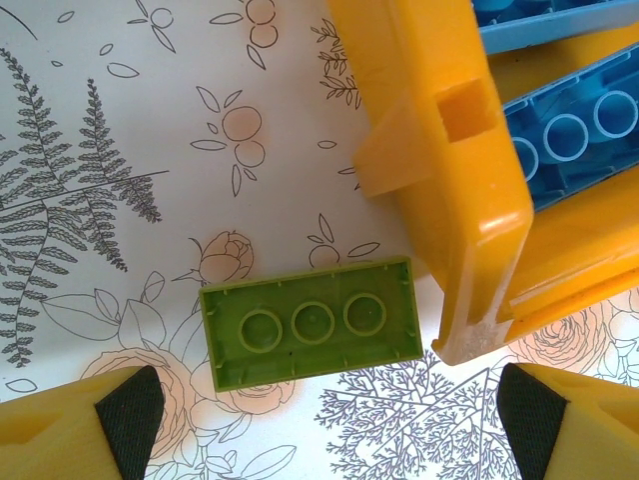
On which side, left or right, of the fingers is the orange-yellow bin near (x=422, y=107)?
From what I can see, right.
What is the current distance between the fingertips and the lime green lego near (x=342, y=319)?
It measures 2.8 cm.
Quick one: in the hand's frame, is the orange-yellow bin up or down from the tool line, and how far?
Estimate: 6.4 cm up.
